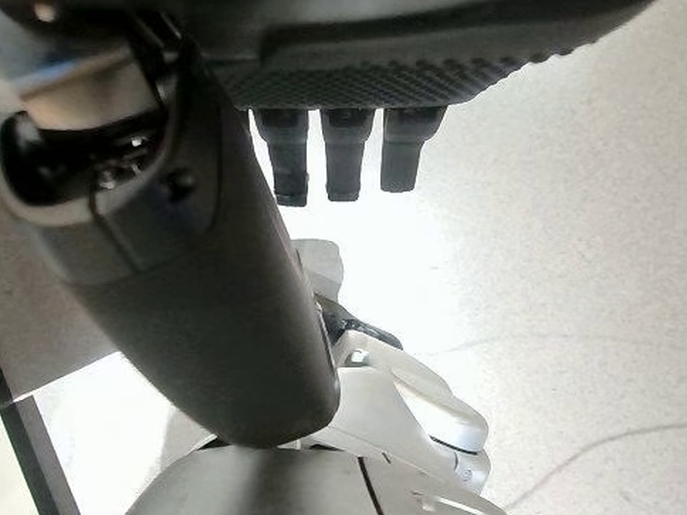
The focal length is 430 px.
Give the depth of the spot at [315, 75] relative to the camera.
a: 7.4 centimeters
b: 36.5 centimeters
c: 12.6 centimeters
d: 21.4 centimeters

a: 7.4 centimeters

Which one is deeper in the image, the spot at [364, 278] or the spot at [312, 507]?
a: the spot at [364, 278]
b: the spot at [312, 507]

a: the spot at [364, 278]

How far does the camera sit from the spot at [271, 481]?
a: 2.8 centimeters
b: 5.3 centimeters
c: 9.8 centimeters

c: 9.8 centimeters

